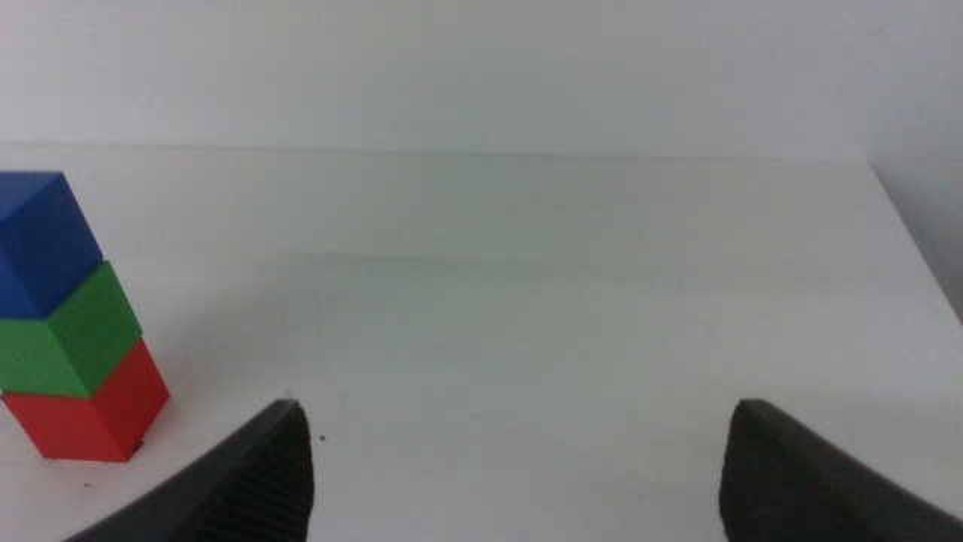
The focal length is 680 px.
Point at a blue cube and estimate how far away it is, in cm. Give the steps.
Location: (51, 255)
Opposite edges: (51, 172), (51, 310)
Span in the image = 310 − 172 = 138 px
Real span ≈ 6.2 cm
Depth = focal length × real span ÷ span in the image = 680 × 6.2 ÷ 138 = 30.6 cm
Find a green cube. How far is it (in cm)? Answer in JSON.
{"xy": [65, 348], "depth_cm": 32.1}
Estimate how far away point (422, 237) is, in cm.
54.3
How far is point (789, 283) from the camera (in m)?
0.48
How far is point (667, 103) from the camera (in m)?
0.61
